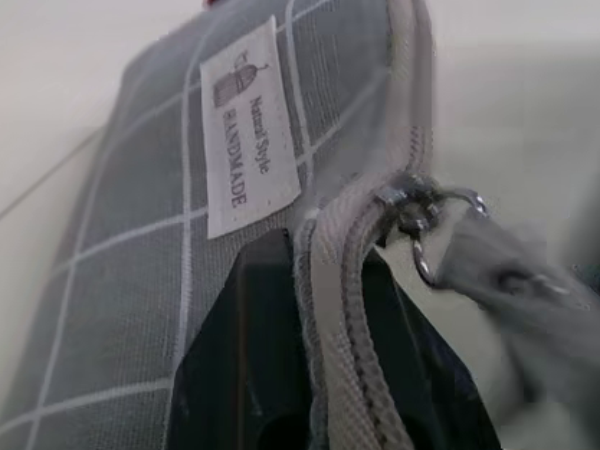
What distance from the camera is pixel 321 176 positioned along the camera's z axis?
0.108 meters

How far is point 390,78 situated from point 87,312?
0.291 feet

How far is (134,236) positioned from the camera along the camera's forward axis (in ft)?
0.464

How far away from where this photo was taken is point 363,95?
11.3 centimetres

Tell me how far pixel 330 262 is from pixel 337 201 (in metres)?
0.011

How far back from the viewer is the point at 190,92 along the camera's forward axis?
163 mm

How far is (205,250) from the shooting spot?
11.9cm

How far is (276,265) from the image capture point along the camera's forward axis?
0.075 m

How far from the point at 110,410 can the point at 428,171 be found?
7.4 cm

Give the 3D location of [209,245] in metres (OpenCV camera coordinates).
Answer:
(-0.019, 0.004, 0.119)

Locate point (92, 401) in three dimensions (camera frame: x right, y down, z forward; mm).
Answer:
(-42, 36, 113)

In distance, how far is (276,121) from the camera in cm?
12.9

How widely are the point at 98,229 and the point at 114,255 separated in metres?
0.020

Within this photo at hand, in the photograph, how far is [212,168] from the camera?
13.5cm

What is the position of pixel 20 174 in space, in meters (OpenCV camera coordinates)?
(-0.120, -0.021, 0.235)

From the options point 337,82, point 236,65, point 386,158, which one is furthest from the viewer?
point 236,65

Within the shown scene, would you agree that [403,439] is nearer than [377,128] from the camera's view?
Yes

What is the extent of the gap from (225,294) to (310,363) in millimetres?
16

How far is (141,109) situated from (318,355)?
14.2 centimetres

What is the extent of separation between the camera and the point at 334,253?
7.3cm

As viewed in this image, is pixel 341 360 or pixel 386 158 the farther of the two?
pixel 386 158

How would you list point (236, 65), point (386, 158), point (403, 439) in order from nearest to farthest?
point (403, 439)
point (386, 158)
point (236, 65)

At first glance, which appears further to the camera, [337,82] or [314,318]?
[337,82]
